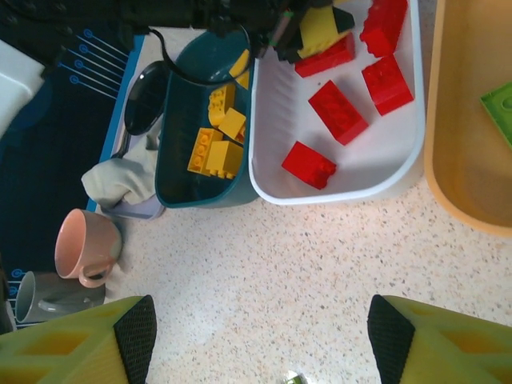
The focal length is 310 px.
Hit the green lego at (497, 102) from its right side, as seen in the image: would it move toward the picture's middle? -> Yes
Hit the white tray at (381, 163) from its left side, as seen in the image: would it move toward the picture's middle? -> No
